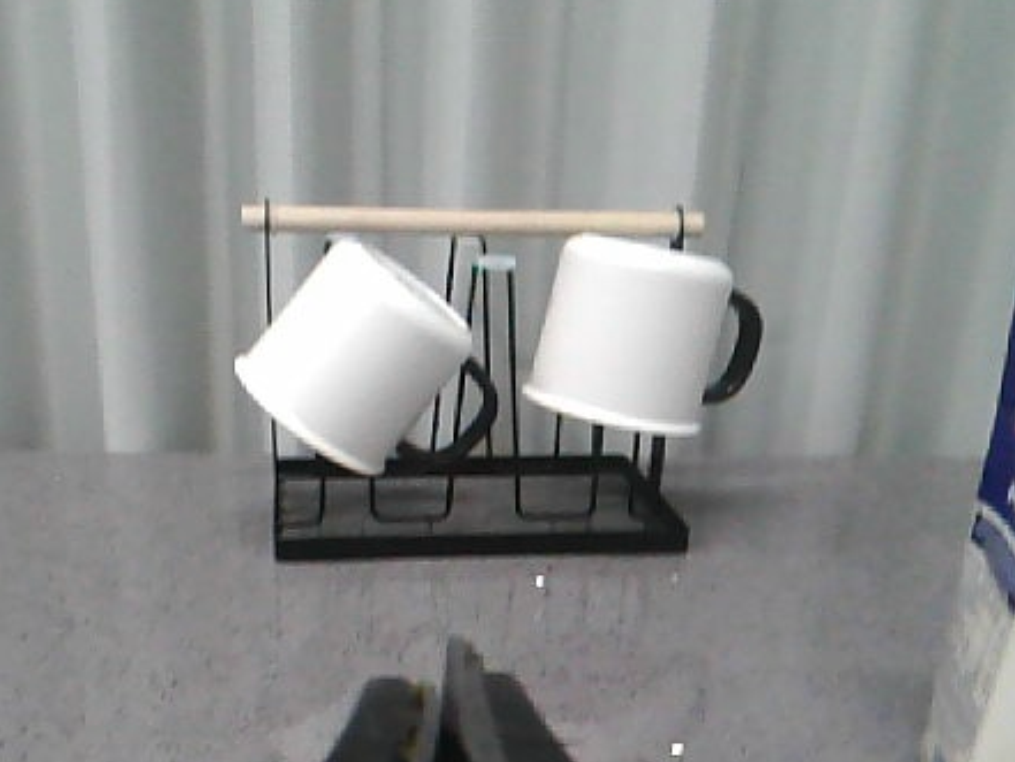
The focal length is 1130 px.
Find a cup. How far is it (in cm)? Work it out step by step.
Pixel: (631, 328)
Edges: (625, 428), (672, 253)
Size in the image = sqrt((672 - 625)**2 + (428 - 253)**2) = 181 px
Physical size ~ 8.6 cm
Depth = focal length * physical size / size in the image = 1130 * 8.6 / 181 = 53.7 cm
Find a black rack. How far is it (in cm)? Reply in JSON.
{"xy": [560, 500], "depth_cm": 68.1}
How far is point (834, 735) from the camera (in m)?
0.46
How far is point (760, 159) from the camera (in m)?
0.75
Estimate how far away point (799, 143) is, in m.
0.74
